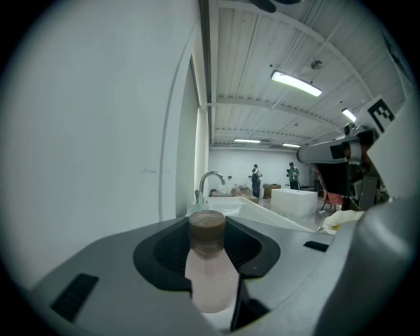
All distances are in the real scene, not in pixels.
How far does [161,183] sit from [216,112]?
309.9 cm

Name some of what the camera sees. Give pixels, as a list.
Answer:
- bottle (211, 276)

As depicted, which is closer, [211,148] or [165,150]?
[165,150]

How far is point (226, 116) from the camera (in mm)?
2963

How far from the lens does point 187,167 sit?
131.1cm

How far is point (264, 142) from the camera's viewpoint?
4375mm

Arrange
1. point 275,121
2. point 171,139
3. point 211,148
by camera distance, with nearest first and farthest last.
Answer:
point 171,139
point 275,121
point 211,148

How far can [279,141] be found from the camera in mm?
4396

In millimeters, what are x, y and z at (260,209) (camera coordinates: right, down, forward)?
(353, 289, 622)

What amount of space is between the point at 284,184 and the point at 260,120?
3.977 m

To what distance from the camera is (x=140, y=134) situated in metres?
0.135

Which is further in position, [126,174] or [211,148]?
[211,148]

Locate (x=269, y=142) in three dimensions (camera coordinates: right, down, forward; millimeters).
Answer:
(2929, -1240, 4376)

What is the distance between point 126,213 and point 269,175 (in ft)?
18.862

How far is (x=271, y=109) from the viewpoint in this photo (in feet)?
6.725

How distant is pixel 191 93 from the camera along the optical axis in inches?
49.08

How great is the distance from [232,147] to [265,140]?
173.6cm

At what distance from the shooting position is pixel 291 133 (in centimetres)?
367.5
